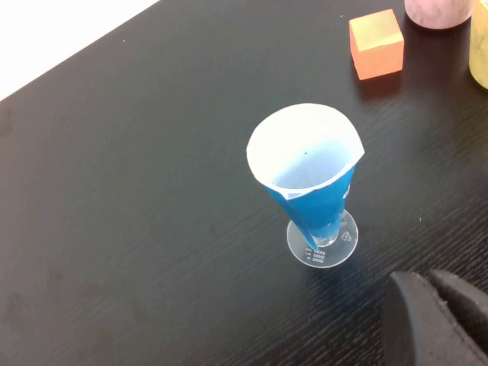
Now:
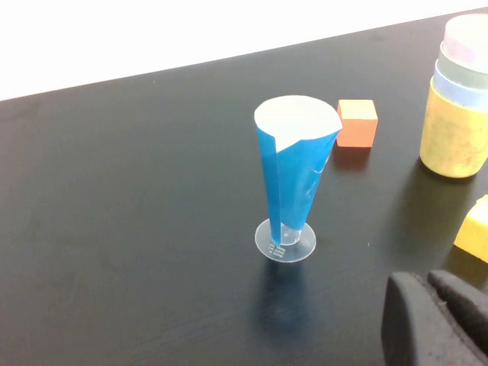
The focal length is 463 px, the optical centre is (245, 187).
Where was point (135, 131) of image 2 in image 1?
[123, 123]
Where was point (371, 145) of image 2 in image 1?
[401, 67]
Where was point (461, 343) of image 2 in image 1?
on the gripper
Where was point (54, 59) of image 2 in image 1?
[8, 53]
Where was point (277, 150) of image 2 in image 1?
[289, 199]
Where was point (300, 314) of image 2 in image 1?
[357, 334]
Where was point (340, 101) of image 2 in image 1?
[351, 23]
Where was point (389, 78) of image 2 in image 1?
out of view
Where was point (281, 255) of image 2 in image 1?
[322, 259]
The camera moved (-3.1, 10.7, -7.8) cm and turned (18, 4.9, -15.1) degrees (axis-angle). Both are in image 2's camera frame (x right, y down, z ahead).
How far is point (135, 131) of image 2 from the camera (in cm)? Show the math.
Same point in image 1: (123, 123)
Lens distortion: small
With the camera's turn undone = (123, 123) rotated by (-18, -4.9, 15.1) degrees = (83, 232)
Shift in y = 232 - 131 = 101 px
Pixels from centre = 232 - 187 = 45 px
Depth = (focal length * move down - pixels from centre * move ahead) / shift = (463 * 10.7 - 45 * (-7.8)) / 101 = (4954.1 - (-351)) / 101 = 5305.1 / 101 = 52.5 cm
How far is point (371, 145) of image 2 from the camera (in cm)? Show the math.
Same point in image 1: (401, 67)
Lens distortion: small
With the camera's turn undone = (401, 67) rotated by (-18, -4.9, 15.1) degrees = (362, 252)
Shift in y = 252 - 145 = 107 px
Pixels from centre = 252 - 187 = 65 px
Depth = (focal length * move down - pixels from centre * move ahead) / shift = (463 * 10.7 - 65 * (-7.8)) / 107 = (4954.1 - (-507)) / 107 = 5461.1 / 107 = 51.0 cm
